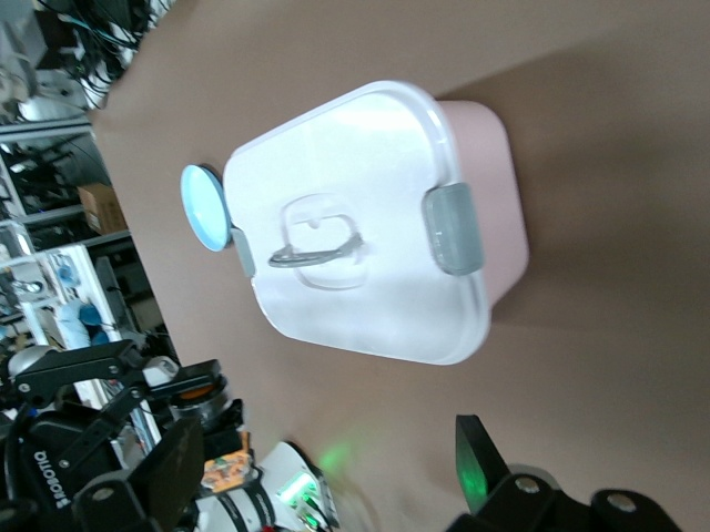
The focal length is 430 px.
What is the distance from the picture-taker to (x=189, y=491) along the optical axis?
0.137 metres

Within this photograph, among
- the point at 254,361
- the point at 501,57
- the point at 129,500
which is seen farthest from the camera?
the point at 254,361

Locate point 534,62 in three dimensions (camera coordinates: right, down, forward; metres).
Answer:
(0.155, -0.180, 0.373)

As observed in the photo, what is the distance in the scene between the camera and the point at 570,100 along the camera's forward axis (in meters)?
0.362

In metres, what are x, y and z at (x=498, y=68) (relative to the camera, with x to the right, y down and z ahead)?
(0.131, -0.186, 0.396)

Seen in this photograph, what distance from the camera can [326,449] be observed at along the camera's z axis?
0.908 metres

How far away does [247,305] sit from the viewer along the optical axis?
0.950 m

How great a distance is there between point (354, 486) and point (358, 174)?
73.5cm

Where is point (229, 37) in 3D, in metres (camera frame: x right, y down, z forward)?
(-0.203, -0.364, 0.672)

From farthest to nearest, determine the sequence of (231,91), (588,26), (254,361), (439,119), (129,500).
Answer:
(254,361) → (231,91) → (588,26) → (439,119) → (129,500)

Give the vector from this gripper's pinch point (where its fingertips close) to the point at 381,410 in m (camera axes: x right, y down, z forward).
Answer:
(0.050, 0.178, 0.551)

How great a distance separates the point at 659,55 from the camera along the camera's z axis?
1.022 ft

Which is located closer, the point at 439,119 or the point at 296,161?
the point at 439,119

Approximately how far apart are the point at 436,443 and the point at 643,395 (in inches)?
12.55

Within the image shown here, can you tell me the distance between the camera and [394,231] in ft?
1.146

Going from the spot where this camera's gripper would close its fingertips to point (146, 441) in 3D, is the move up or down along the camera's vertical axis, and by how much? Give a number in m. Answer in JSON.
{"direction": "down", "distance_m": 0.068}

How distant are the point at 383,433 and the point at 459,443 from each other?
0.635m

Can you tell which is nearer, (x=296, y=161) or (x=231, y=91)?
(x=296, y=161)

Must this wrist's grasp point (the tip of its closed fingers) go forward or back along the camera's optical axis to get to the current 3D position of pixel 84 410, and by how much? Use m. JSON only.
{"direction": "forward", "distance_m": 0.091}

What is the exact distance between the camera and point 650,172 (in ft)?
1.111

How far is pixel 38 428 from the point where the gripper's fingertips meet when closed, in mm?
186

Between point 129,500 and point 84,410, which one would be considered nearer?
point 129,500

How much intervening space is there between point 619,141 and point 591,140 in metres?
0.021

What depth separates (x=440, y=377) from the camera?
1.925 ft

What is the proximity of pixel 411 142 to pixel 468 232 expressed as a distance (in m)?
0.076

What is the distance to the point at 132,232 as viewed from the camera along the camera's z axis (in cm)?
139.2

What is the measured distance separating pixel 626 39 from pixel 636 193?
0.388 ft
